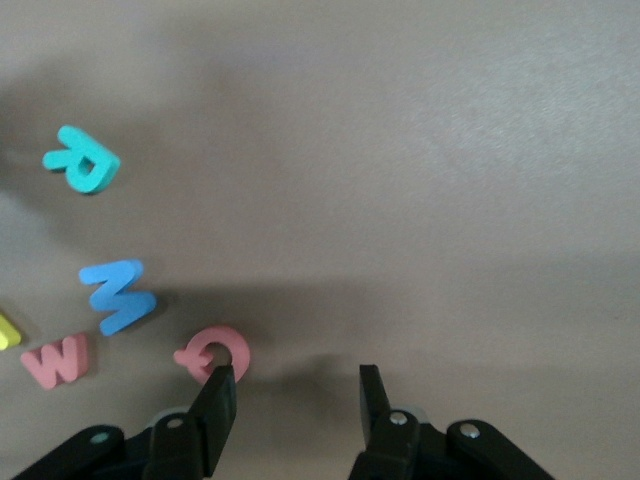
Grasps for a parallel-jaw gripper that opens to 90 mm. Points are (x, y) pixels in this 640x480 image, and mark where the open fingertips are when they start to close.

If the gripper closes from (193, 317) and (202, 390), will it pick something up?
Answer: Yes

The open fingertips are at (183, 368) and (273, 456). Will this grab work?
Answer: No

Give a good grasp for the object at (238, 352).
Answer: [[193, 286], [213, 419]]

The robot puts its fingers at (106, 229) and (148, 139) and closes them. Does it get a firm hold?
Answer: No

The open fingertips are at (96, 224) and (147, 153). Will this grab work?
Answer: No

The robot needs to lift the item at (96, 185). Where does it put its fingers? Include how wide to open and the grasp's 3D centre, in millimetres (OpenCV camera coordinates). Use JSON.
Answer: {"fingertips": [[64, 198], [110, 125]], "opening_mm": 48, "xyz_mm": [-127, -43, 207]}

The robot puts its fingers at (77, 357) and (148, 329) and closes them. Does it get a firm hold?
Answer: No

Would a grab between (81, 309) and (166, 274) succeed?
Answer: Yes

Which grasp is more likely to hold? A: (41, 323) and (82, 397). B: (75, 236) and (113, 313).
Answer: A

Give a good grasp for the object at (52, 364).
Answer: [[47, 322], [75, 399]]

